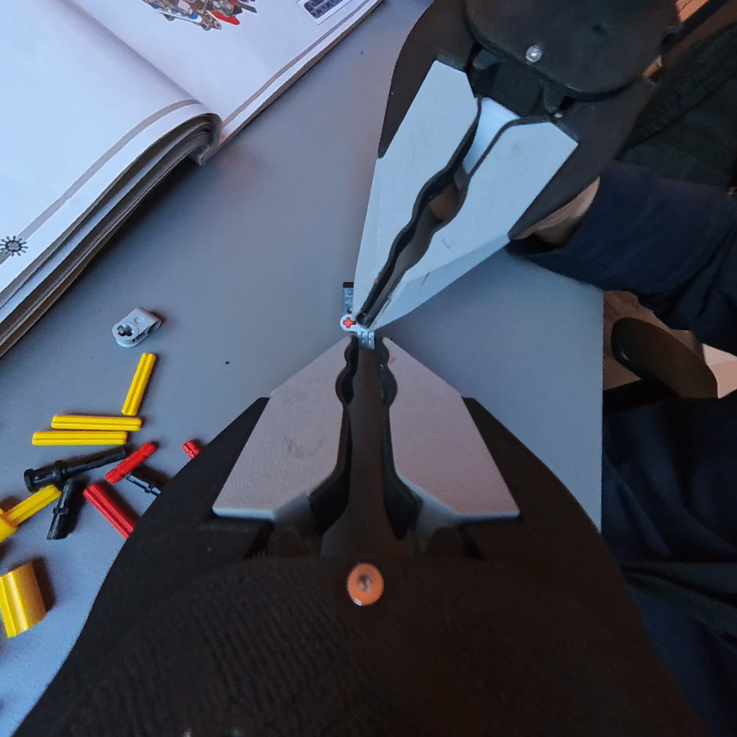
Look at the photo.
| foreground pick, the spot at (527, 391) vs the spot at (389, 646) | the spot at (389, 646) |
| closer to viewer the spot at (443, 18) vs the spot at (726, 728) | the spot at (443, 18) |
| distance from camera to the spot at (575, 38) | 11 cm |
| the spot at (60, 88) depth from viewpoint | 11 cm |
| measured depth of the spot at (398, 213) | 12 cm |
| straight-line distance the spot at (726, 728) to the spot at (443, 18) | 38 cm |
